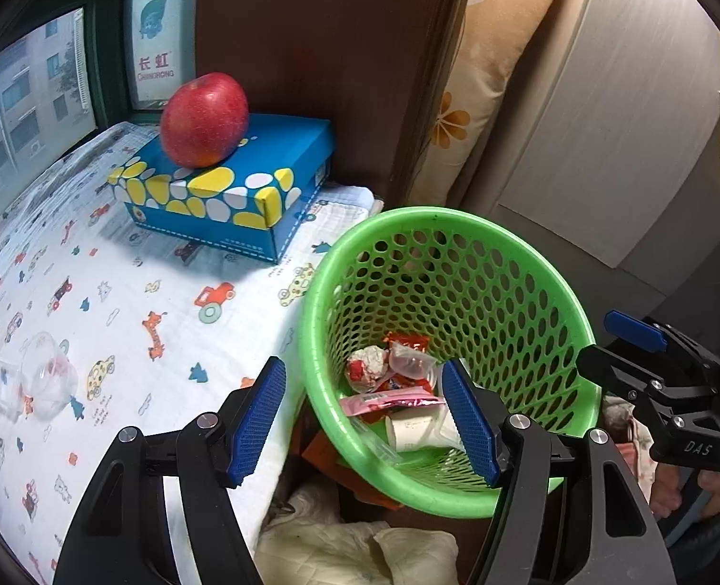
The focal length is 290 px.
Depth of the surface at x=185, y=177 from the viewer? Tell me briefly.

The surface at x=185, y=177 has a depth from the camera of 21.5 cm.

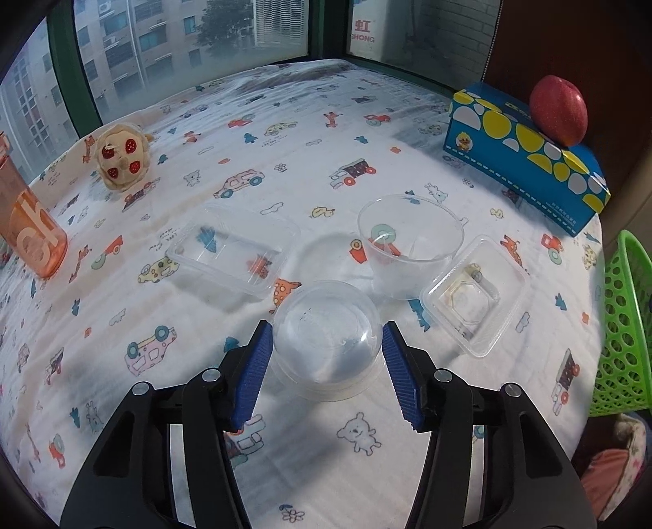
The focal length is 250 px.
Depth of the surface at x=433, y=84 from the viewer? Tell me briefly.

The surface at x=433, y=84 has a depth from the camera of 44.2 cm.

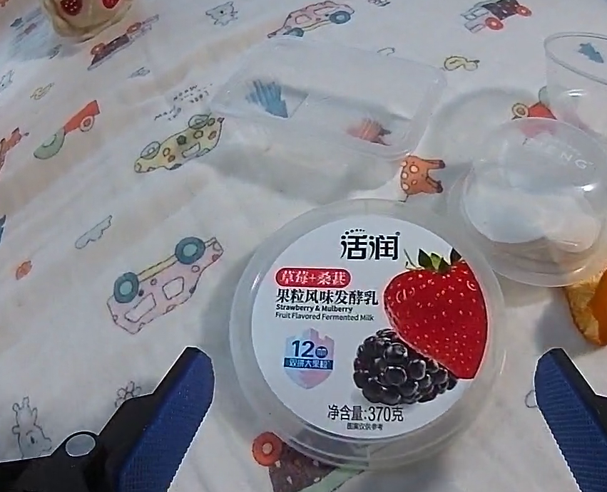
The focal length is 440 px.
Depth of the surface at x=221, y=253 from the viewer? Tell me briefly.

The surface at x=221, y=253 has a depth from the camera of 17.2 cm.

